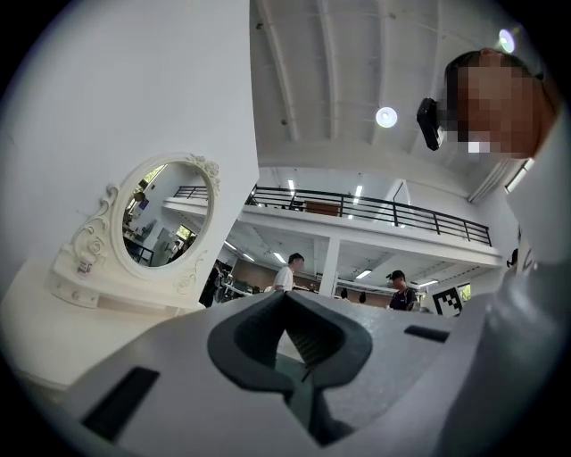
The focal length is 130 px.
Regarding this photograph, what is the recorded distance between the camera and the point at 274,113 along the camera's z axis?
357.6cm

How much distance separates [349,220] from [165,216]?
6279 mm

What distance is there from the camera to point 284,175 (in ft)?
17.448

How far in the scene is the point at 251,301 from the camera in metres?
0.089

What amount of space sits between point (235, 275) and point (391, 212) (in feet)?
20.901

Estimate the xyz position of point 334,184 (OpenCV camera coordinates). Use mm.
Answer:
(1894, -1541, 4805)

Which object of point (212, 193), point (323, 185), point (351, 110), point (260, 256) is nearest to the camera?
point (212, 193)

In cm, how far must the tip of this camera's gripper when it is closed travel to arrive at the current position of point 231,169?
94.8

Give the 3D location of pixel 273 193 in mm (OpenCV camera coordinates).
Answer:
(-316, -914, 3808)

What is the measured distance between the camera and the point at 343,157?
149.62 inches

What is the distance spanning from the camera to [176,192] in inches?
186.46

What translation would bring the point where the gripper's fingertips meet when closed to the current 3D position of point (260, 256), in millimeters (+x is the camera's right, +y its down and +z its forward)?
(-1094, 1376, 5723)

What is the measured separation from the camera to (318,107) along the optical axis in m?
3.159

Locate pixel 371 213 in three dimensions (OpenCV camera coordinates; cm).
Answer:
(217.3, -27.3, 298.7)

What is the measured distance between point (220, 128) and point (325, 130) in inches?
165.60

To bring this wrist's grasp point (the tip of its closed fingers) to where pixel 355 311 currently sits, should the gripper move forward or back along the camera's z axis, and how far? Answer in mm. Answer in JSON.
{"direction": "back", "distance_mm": 42}

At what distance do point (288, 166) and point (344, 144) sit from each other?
2.017m

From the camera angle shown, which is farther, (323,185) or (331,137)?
(323,185)

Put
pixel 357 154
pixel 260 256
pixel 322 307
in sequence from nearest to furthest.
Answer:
pixel 322 307, pixel 357 154, pixel 260 256

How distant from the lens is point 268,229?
3.328 meters

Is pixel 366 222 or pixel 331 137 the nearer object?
pixel 366 222

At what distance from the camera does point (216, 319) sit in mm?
61

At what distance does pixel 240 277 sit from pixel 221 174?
19.395 ft

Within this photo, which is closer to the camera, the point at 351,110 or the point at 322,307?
the point at 322,307

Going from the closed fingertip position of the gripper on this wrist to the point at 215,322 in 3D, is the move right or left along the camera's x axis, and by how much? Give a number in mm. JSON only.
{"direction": "left", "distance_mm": 45}

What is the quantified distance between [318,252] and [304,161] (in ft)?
9.727

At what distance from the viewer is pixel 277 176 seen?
543.8 cm
